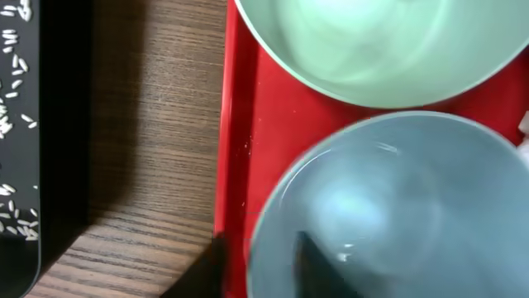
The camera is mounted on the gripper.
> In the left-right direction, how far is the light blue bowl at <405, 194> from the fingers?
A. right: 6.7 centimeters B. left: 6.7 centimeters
A. right: 6.7 centimeters
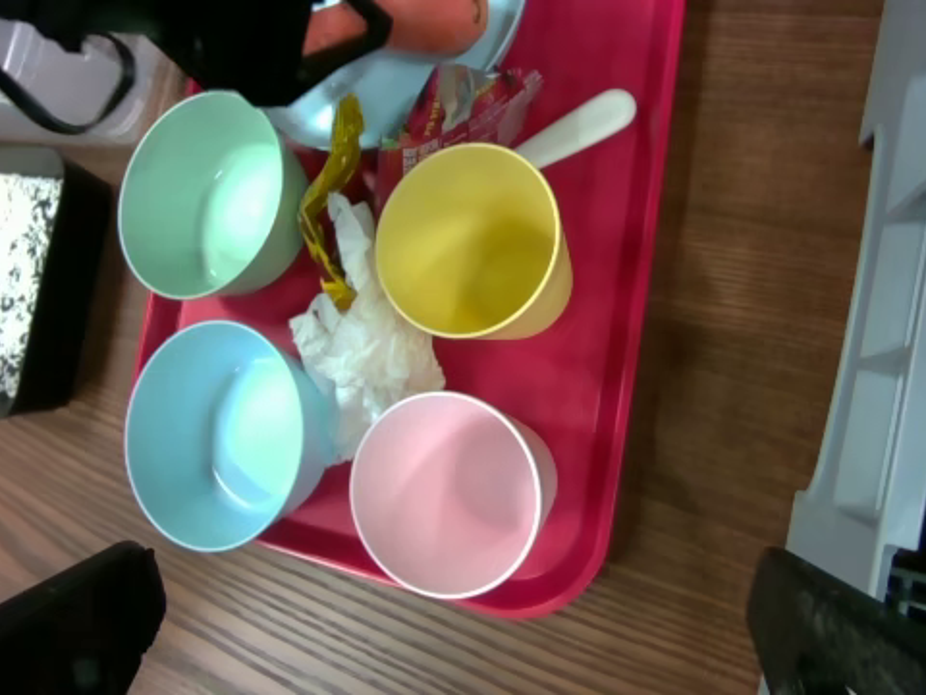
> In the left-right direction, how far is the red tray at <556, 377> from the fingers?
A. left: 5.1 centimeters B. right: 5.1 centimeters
B. right: 5.1 centimeters
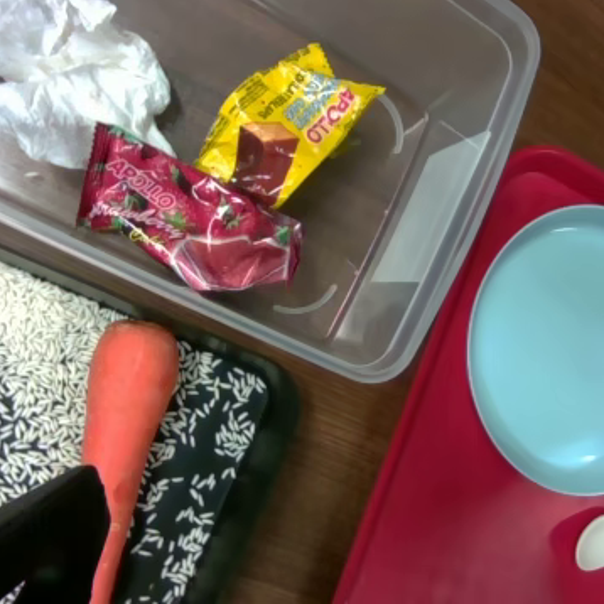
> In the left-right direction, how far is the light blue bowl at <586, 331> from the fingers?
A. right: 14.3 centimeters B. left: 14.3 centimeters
A. right: 14.3 centimeters
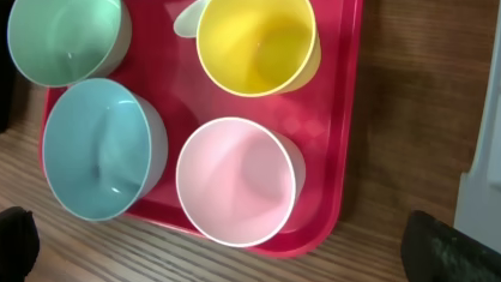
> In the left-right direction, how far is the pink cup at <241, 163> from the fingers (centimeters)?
Right: 1.9 centimeters.
